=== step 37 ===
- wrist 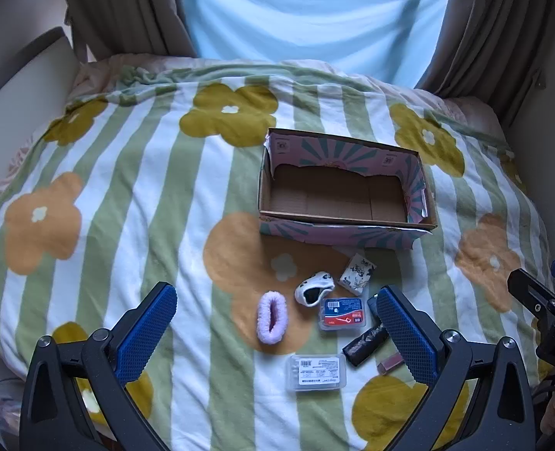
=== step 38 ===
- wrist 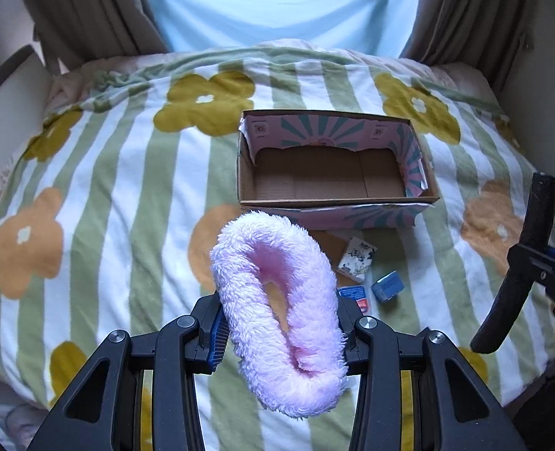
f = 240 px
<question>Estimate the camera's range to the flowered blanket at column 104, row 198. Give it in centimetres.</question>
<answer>44.3 centimeters</answer>
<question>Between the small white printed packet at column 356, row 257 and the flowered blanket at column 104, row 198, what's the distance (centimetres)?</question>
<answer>54.8 centimeters</answer>
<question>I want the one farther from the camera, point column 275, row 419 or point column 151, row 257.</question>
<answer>point column 151, row 257</answer>
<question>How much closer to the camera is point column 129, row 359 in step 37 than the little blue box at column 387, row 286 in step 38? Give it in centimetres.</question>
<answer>27.4 centimeters</answer>
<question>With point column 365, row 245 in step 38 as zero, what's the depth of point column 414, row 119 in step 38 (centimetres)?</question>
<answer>13.4 centimeters</answer>
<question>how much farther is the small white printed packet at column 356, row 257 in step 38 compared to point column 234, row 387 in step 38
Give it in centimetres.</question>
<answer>8.2 centimeters</answer>
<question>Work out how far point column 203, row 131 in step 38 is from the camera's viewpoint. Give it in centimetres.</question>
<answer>51.8 centimeters</answer>
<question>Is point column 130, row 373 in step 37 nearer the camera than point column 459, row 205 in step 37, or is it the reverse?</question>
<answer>point column 130, row 373 in step 37</answer>
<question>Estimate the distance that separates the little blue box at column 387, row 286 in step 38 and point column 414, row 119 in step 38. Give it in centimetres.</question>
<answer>46.7 centimeters</answer>
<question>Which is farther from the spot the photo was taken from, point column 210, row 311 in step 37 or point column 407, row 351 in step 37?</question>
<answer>point column 210, row 311 in step 37</answer>
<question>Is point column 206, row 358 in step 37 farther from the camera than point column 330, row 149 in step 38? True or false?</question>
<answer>false</answer>
